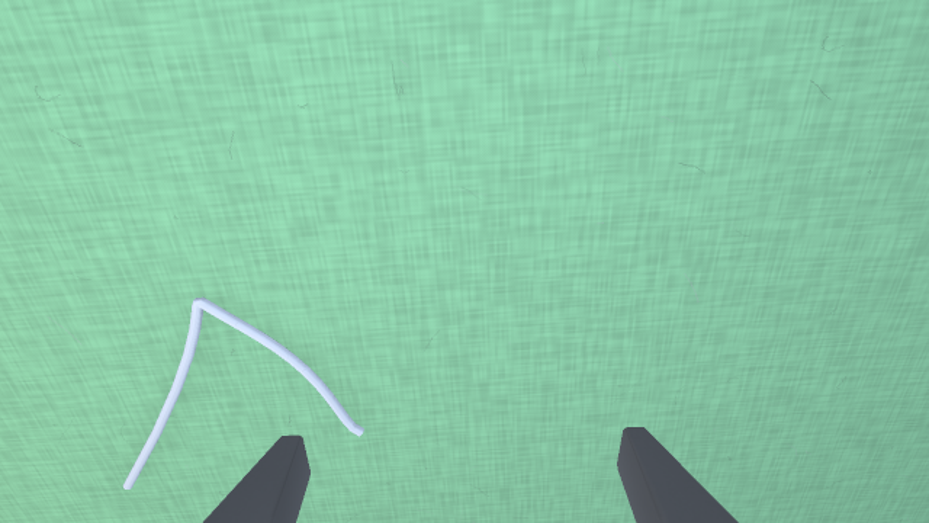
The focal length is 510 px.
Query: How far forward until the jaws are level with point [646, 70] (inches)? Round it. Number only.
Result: 3
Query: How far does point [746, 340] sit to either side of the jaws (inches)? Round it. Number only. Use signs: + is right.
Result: +5
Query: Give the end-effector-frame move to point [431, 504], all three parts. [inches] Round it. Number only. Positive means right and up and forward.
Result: [-1, -5, +3]
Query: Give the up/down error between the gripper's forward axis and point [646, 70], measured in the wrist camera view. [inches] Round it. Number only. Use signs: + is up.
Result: +3
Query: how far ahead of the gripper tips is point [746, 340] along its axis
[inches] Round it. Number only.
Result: 3
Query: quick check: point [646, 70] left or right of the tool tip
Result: right
